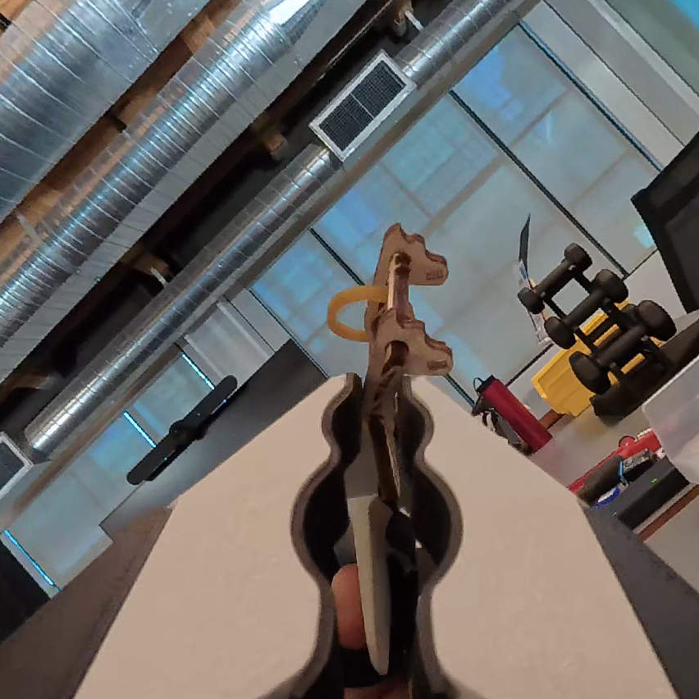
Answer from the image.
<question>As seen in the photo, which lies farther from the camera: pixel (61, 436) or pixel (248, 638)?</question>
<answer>pixel (61, 436)</answer>
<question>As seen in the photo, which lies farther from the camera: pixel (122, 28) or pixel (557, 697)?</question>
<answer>pixel (122, 28)</answer>
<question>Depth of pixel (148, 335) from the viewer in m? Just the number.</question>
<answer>4.8</answer>
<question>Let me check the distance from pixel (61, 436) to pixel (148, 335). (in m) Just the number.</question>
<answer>1.0</answer>
